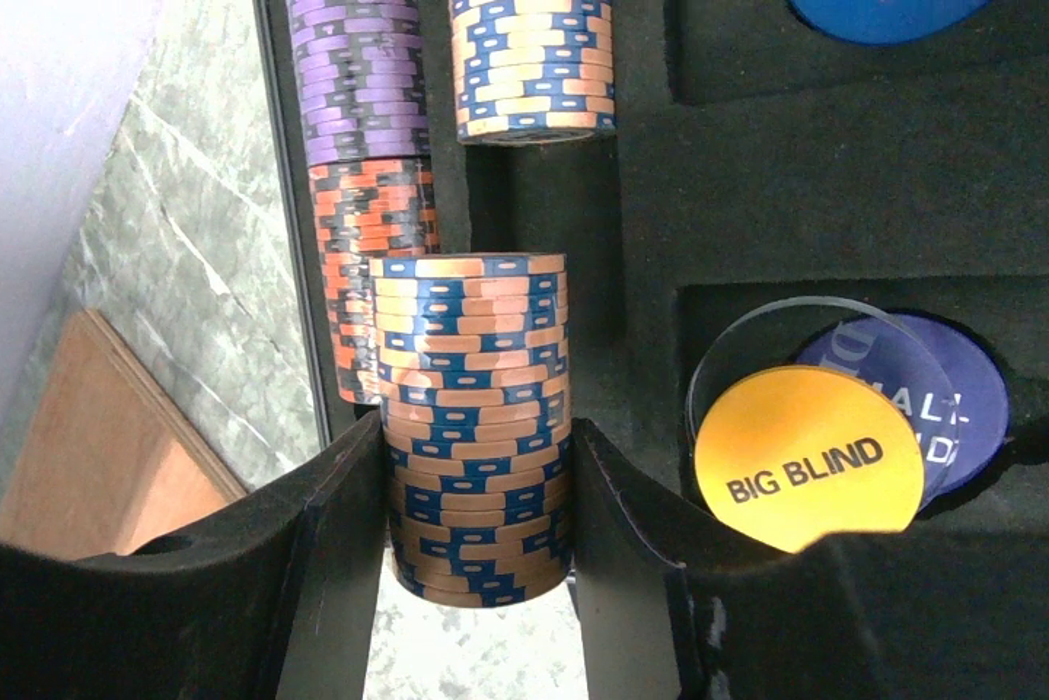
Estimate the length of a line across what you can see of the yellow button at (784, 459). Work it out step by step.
Physical span ≈ 4.7 cm
Endpoints: (697, 477), (914, 434)
Span in pixels = √((914 - 697)² + (477 - 434)²) = 221 px
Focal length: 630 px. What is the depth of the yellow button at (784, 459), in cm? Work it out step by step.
Distance = focal length × physical span / span in pixels = 630 × 4.7 / 221 = 13.4 cm
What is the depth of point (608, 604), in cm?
9.1
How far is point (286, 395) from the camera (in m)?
0.291
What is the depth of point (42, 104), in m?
0.272
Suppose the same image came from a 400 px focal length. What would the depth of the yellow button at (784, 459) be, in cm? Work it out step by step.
Distance = focal length × physical span / span in pixels = 400 × 4.7 / 221 = 8.5 cm
